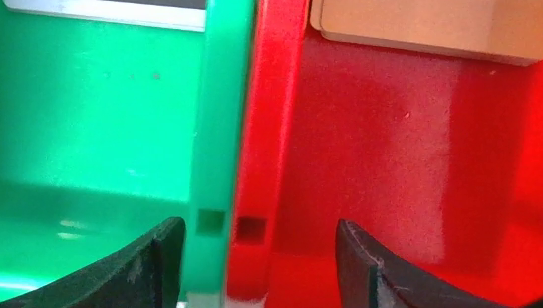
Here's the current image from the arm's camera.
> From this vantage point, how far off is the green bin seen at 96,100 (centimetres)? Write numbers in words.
Seventeen centimetres.
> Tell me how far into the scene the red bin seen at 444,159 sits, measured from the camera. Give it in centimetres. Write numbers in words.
Eighteen centimetres.
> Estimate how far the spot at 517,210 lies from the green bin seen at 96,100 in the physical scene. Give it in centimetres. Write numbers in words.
Eighteen centimetres.
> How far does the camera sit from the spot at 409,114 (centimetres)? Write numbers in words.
Eighteen centimetres.
